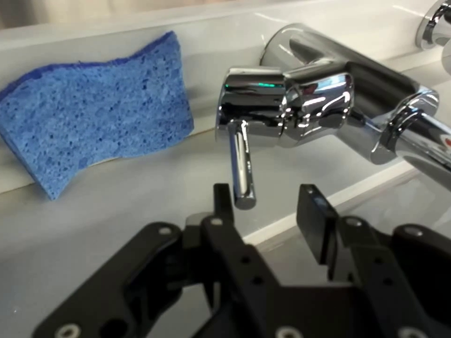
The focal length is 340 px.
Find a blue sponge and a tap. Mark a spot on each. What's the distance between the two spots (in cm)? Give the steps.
Blue sponge: pixel (80, 114), depth ~ 19.0 cm
Tap: pixel (318, 92), depth ~ 20.0 cm
Offset in the image plane ~ 13.6 cm
Depth offset = 20.0 - 19.0 = 1.0 cm
Total distance = sqrt(offset in the image plane**2 + depth offset**2) = sqrt(13.6**2 + 1.0**2) = 13.6 cm
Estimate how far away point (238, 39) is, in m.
0.24
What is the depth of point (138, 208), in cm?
21.4
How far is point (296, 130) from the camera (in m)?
0.20
